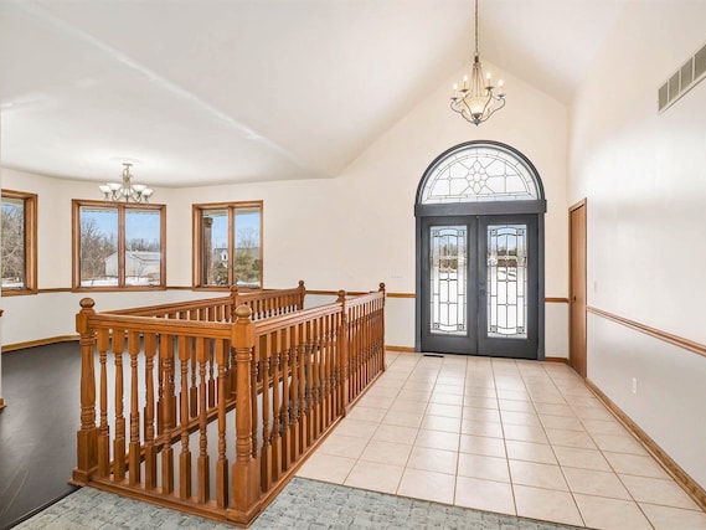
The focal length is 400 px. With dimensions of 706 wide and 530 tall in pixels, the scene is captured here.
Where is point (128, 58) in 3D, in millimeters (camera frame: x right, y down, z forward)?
(-1606, -1472, 2833)

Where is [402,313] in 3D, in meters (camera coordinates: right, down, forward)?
(0.76, 0.75, 6.16)

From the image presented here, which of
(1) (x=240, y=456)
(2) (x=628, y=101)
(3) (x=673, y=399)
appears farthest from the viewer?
(2) (x=628, y=101)

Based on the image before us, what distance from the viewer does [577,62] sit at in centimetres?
454

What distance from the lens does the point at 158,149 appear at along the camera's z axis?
501 cm

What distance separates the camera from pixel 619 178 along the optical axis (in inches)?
141

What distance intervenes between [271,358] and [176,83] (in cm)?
236

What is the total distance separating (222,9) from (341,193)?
12.6 feet

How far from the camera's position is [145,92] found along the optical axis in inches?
133

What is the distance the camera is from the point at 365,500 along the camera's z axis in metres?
2.29

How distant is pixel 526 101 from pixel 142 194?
563cm

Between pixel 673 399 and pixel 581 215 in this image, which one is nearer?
pixel 673 399

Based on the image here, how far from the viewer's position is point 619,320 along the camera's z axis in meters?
3.51

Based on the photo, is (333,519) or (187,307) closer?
(333,519)

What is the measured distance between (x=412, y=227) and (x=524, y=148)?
6.25 feet

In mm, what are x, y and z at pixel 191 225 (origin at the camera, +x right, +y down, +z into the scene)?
(-3044, -748, 7488)

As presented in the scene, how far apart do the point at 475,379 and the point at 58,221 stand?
688 centimetres

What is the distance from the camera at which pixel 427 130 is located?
606 cm

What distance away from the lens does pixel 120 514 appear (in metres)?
2.13

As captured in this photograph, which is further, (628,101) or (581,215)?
(581,215)

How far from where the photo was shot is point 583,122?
4.70m

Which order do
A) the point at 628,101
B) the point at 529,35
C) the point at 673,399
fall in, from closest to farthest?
the point at 673,399 < the point at 628,101 < the point at 529,35

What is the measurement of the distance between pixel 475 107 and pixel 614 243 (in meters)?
1.84
